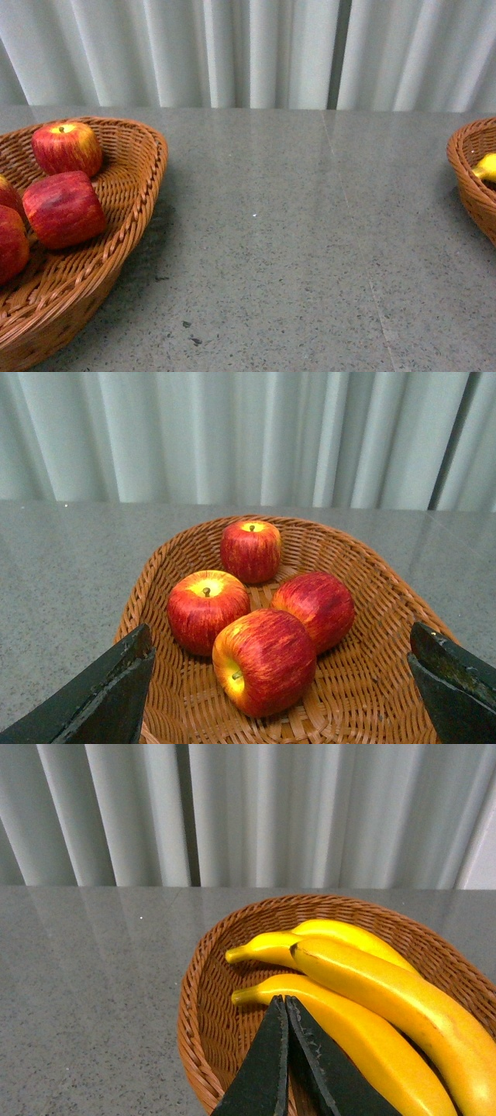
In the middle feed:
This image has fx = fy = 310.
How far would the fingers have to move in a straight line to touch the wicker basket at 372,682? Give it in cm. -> Roughly 18.9 centimetres
